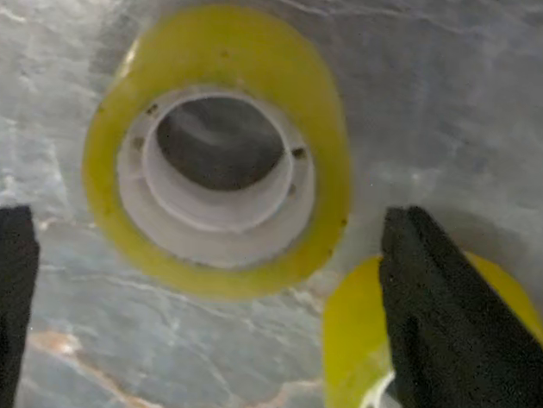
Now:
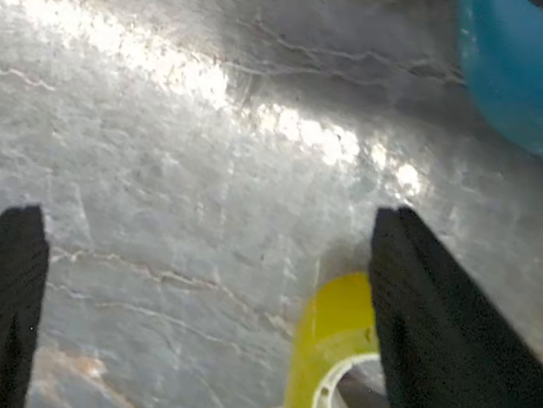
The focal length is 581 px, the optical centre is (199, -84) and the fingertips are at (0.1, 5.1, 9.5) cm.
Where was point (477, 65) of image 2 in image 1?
out of view
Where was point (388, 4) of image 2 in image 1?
out of view
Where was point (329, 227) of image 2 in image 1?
[384, 196]
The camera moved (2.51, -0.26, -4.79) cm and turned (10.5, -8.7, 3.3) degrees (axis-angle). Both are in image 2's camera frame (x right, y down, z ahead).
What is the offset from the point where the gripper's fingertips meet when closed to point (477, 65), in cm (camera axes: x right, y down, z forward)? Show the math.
Same point in image 1: out of view, so can't triangulate
Estimated depth ≈ 11.7 cm
Right of the camera ≈ 5.6 cm
Down from the camera ≈ 2.8 cm
From the fingertips = (right, down, depth) - fingertips = (5.6, 2.8, 11.7) - (0.1, 5.1, 9.5) = (5.5, -2.3, 2.2) cm
Is that point where the fingertips would close? no
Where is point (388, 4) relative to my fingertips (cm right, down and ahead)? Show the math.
Same point in image 1: out of view, so can't triangulate
Estimated depth ≈ 14.1 cm
Right of the camera = (x - centre x) × depth / focal length = (388 - 199) × 14.1 / 581 = 4.6 cm
Down from the camera = (y - centre y) × depth / focal length = (4 - (-84)) × 14.1 / 581 = 2.1 cm
From the fingertips = (right, down, depth) - fingertips = (4.6, 2.1, 14.1) - (0.1, 5.1, 9.5) = (4.5, -3.0, 4.6) cm
Is that point where the fingertips would close? no
